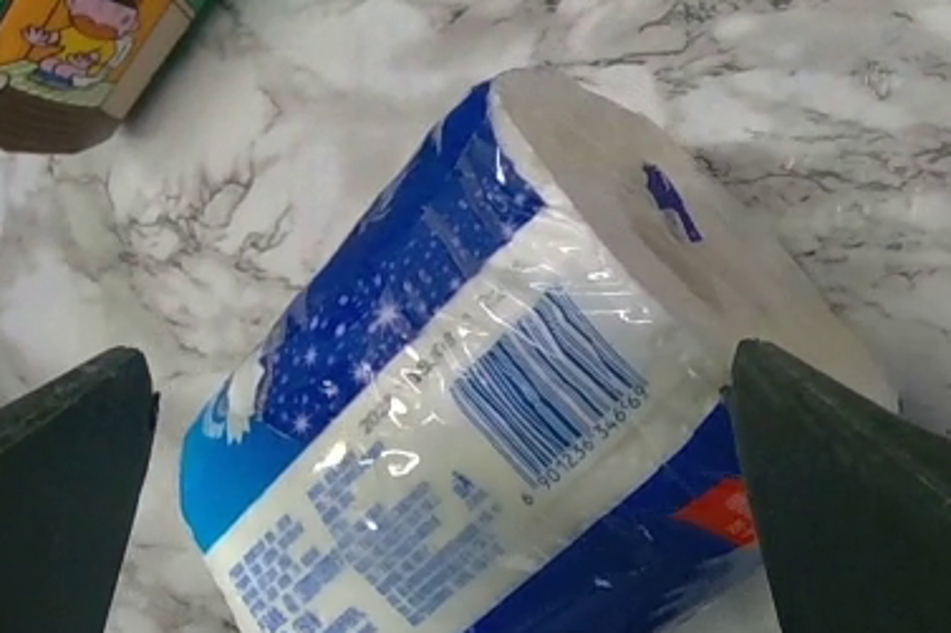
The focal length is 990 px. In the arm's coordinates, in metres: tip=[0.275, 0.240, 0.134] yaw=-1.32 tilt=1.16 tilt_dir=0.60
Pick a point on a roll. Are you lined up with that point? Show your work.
Roll: pixel (462, 482)
Where the gripper would land if it went straight down: (498, 370)
Error right in the picture ≈ -0.010 m
Error up in the picture ≈ -0.018 m
Picture right, in the arm's axes = (cos(yaw), sin(yaw)) = (cos(-1.32), sin(-1.32)) = (0.248, -0.969)
Picture up, in the arm's axes = (-sin(yaw), cos(yaw)) = (0.969, 0.248)
Move = error right × picture right + error up × picture up = -0.010 × (0.248, -0.969) + (-0.018) × (0.969, 0.248) = (-0.020, 0.005) m
New position = tip + move = (0.275, 0.240) + (-0.020, 0.005) = (0.255, 0.245) m
Length of the move = √((-0.020)² + 0.005²) = 0.021 m
Lined up (within 0.02 m)? 0.021 ≥ 0.02, so no
